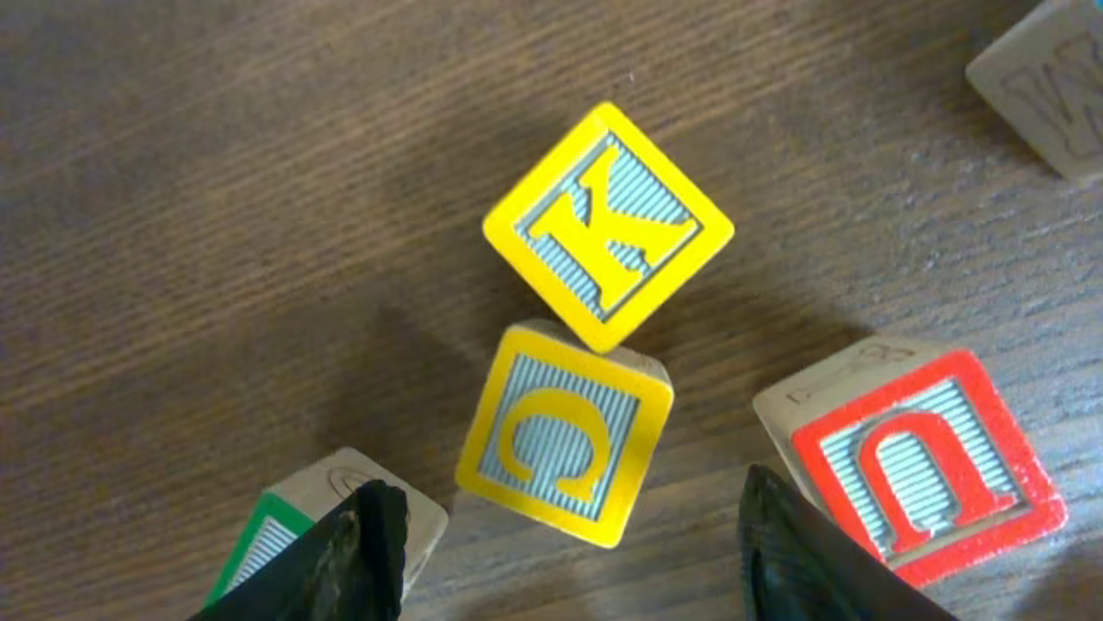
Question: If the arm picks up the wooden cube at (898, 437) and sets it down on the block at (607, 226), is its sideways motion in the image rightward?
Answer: No

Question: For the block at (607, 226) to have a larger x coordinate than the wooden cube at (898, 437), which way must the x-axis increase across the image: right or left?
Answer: Left

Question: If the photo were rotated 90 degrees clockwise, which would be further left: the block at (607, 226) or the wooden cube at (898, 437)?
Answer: The wooden cube

